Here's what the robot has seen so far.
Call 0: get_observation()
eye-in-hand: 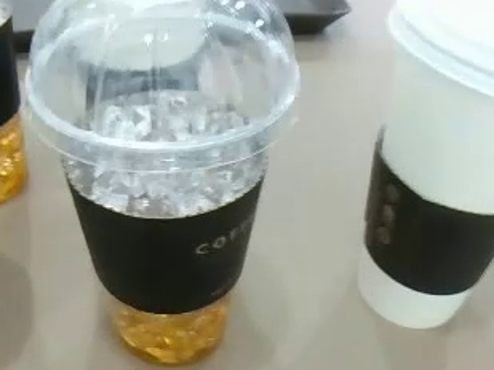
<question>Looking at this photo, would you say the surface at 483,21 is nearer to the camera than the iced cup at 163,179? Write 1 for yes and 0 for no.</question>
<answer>0</answer>
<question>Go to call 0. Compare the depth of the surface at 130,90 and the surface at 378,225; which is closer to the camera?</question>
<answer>surface at 130,90</answer>
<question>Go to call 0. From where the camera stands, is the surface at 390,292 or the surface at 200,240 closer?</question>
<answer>surface at 200,240</answer>
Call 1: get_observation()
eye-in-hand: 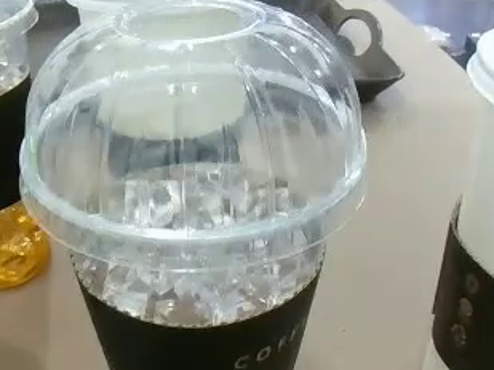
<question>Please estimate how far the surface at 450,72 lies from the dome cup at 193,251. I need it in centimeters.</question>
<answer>52.4</answer>
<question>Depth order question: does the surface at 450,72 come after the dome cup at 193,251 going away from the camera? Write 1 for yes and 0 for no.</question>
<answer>1</answer>
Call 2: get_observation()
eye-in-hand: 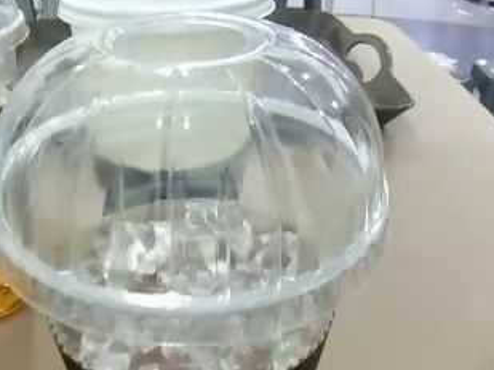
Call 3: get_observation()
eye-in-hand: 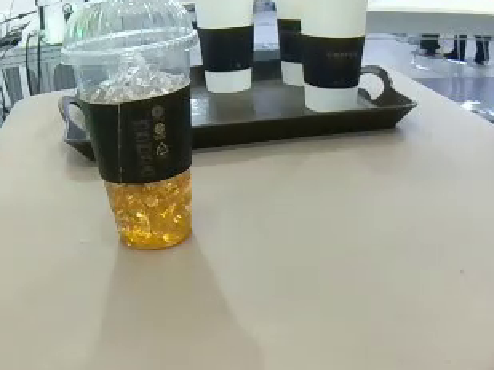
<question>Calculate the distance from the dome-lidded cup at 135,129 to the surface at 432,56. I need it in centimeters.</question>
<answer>526.0</answer>
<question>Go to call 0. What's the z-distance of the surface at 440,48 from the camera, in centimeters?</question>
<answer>19.1</answer>
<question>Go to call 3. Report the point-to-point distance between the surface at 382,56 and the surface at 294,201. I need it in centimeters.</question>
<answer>470.0</answer>
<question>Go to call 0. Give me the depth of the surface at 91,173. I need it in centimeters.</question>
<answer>17.2</answer>
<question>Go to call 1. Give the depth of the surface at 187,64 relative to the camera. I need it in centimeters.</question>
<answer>12.2</answer>
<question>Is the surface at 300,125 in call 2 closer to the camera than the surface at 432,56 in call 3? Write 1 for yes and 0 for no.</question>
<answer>1</answer>
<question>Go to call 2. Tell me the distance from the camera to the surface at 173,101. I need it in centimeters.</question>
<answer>10.1</answer>
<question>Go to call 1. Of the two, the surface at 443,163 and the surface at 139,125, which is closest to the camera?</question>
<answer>surface at 139,125</answer>
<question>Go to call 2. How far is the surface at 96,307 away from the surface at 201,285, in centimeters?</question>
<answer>1.9</answer>
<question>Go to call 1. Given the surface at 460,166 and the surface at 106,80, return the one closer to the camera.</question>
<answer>surface at 106,80</answer>
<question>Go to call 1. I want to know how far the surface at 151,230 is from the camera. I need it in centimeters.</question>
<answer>11.7</answer>
